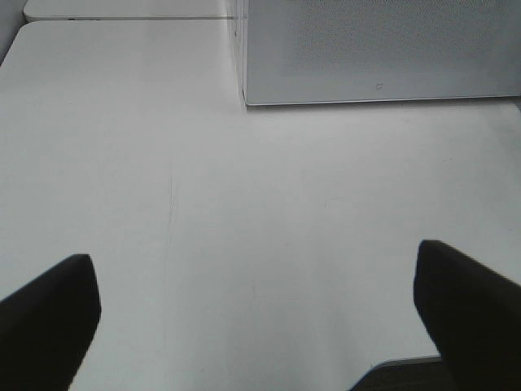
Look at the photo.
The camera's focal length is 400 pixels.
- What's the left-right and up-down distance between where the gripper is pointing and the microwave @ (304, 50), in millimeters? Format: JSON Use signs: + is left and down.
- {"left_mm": -59, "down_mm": -44}
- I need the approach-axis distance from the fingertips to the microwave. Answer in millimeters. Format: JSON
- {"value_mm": 389}
